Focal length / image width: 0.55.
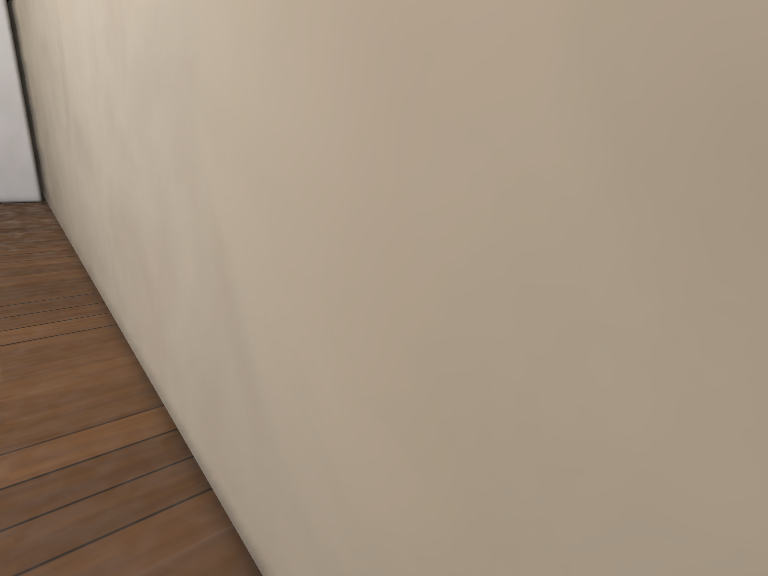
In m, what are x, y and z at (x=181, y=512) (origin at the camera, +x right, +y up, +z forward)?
(-0.313, -0.347, 0.671)

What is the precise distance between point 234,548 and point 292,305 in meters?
0.442

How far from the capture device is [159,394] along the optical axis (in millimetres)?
929

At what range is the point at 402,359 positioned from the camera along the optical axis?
0.953 feet

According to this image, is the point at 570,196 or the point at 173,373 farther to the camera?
the point at 173,373

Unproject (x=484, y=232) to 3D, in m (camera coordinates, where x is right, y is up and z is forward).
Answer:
(0.052, 0.029, 0.224)

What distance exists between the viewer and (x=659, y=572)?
0.183 m

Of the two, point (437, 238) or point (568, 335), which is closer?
point (568, 335)

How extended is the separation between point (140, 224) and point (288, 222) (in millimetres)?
572

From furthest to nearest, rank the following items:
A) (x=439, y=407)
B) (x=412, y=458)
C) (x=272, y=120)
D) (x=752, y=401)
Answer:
1. (x=272, y=120)
2. (x=412, y=458)
3. (x=439, y=407)
4. (x=752, y=401)

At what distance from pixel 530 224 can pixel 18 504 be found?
2.788 ft

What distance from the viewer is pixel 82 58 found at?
986 mm

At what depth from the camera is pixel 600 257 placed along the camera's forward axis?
0.595ft

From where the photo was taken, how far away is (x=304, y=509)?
1.478 ft

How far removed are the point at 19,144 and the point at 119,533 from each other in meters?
2.608

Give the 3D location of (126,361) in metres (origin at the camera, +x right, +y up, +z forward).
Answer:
(-0.621, -0.177, 1.049)

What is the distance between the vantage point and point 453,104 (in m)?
0.226

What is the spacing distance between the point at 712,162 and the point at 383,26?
0.190 metres

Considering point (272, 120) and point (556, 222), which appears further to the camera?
point (272, 120)

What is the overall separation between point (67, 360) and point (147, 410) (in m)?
0.312

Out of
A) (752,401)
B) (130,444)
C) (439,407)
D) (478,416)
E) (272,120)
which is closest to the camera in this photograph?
(752,401)

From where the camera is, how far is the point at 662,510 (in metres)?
0.179

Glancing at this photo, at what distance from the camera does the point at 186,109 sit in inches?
20.77
